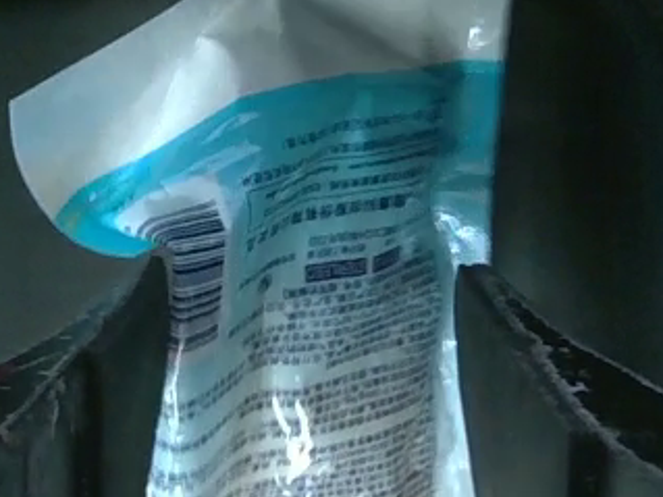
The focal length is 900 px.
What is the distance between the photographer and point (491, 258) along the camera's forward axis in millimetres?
183

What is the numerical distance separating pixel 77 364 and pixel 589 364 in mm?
56

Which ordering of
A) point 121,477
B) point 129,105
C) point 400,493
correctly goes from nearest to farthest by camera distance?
point 121,477, point 129,105, point 400,493

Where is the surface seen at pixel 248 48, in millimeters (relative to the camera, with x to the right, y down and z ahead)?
(-14, -34, 152)

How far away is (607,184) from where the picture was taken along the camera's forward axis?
17.4cm

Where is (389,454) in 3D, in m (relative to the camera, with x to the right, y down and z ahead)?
(0.012, 0.041, 0.186)

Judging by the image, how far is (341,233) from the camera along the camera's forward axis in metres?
0.17

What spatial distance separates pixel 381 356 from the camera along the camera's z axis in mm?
179

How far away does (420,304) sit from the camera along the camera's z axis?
18.0 centimetres

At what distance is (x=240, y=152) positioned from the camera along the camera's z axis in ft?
0.51

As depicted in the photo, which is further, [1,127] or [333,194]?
[1,127]

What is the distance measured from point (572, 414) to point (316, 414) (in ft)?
0.31

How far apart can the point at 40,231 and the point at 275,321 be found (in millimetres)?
65

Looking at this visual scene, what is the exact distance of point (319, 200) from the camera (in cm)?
16.3

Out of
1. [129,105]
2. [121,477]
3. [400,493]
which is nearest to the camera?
[121,477]

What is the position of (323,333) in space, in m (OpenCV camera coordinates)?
(-0.002, 0.016, 0.172)

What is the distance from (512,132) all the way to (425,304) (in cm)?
3.8

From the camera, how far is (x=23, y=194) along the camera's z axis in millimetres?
198

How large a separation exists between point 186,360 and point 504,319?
7.2 centimetres

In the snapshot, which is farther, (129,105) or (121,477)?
(129,105)

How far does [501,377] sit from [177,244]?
0.07m

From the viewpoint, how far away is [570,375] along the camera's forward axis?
9.8 cm
